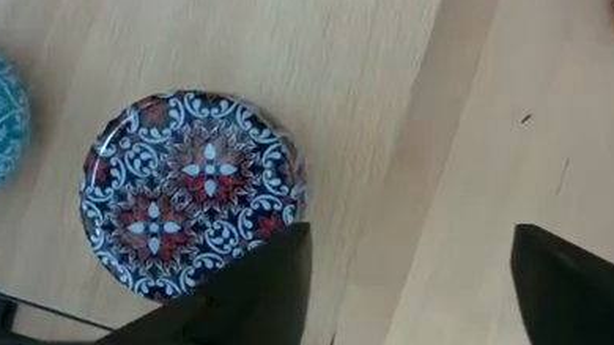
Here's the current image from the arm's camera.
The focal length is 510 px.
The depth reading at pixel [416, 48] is 177 mm.
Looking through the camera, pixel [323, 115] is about 183 mm away.
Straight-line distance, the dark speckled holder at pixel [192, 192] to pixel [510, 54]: 245 mm.
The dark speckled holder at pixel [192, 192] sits 143 mm from the camera.
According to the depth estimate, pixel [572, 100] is 307 mm from the camera.
